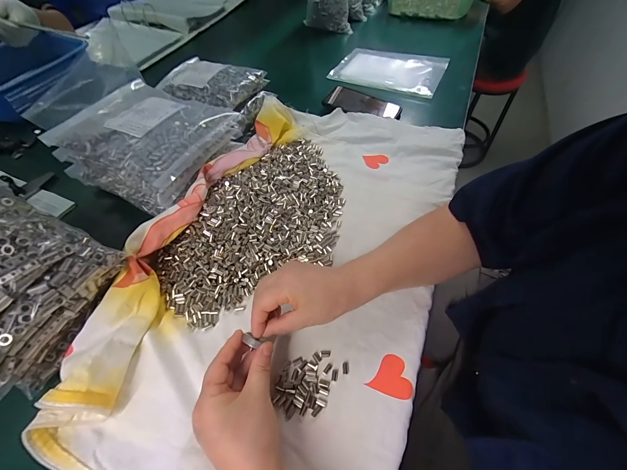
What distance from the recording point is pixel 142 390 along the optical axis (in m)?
0.288

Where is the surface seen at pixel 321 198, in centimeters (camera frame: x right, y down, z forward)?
(1.3, -5.8, 43.4)

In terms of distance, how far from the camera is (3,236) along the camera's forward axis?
25.6 cm

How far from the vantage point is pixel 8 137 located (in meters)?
0.553

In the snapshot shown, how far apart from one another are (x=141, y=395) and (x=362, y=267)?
0.271 meters

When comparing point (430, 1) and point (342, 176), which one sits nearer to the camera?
point (342, 176)

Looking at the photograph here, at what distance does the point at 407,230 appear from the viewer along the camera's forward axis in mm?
343

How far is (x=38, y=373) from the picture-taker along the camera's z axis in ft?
0.945

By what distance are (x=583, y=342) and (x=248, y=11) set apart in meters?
1.508

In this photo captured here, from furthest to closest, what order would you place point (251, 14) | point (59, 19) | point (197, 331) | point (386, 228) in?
point (251, 14), point (59, 19), point (386, 228), point (197, 331)

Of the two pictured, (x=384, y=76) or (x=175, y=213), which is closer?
(x=175, y=213)

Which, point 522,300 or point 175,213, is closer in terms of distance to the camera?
point 522,300

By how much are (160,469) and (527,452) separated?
305 mm

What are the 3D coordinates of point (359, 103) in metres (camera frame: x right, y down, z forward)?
(0.100, -0.284, 0.583)

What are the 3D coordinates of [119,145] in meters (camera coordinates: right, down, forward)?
(-0.270, -0.124, 0.377)

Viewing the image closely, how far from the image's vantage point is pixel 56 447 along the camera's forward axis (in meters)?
0.265

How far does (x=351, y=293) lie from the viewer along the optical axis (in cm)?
27.5

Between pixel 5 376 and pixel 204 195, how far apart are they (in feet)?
0.900

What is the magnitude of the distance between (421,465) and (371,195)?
386 mm

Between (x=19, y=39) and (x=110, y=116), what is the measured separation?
0.522 metres

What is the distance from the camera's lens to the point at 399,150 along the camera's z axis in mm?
509

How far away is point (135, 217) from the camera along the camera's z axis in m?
0.491

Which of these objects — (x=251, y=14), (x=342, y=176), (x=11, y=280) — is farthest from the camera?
(x=251, y=14)
